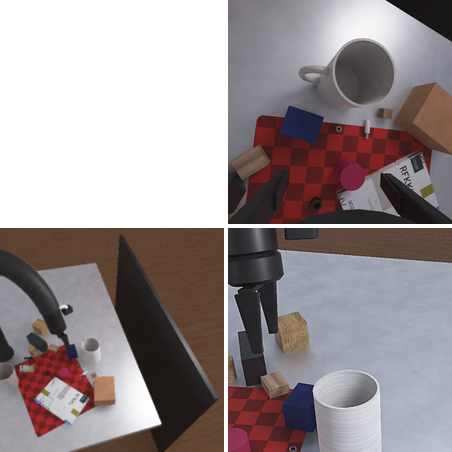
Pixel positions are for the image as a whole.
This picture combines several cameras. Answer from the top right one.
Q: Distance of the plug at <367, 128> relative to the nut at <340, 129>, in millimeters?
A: 52
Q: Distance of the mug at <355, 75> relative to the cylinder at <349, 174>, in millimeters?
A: 176
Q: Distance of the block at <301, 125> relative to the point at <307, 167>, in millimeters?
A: 93
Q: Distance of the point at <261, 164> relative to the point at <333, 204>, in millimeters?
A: 153
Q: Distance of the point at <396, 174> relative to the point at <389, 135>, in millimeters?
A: 77
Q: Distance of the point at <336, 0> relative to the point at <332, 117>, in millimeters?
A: 220
